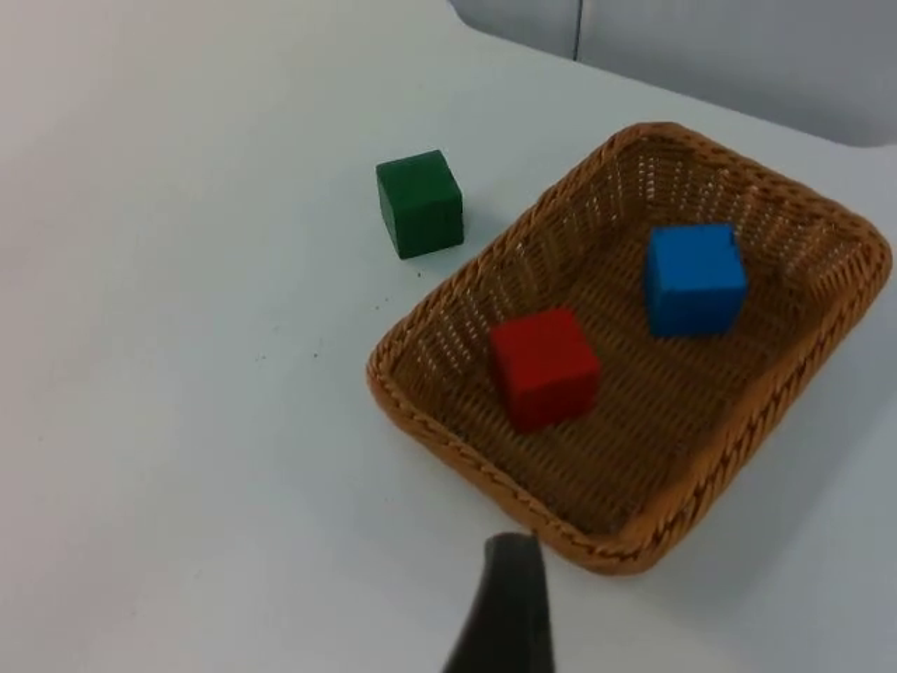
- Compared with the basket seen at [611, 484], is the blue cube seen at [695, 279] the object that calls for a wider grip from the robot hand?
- no
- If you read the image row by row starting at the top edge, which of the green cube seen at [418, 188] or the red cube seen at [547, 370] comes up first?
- the green cube
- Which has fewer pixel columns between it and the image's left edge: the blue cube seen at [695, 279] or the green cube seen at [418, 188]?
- the green cube
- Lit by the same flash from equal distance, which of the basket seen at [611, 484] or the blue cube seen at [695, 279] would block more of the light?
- the basket
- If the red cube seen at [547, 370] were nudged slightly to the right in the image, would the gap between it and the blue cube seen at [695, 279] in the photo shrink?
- yes
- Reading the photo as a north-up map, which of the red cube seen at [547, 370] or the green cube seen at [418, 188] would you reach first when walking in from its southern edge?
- the red cube
